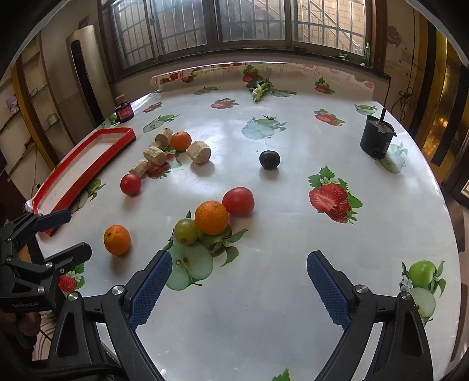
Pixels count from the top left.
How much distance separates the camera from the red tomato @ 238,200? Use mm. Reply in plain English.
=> Measured from the camera, the red tomato @ 238,200 is 184 millimeters away.
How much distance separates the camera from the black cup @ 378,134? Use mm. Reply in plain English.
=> Measured from the camera, the black cup @ 378,134 is 223 millimeters away.
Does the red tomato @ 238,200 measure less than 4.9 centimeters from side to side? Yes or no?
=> yes
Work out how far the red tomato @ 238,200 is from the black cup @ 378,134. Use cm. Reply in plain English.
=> The vector from the red tomato @ 238,200 to the black cup @ 378,134 has a length of 26.6 centimeters.
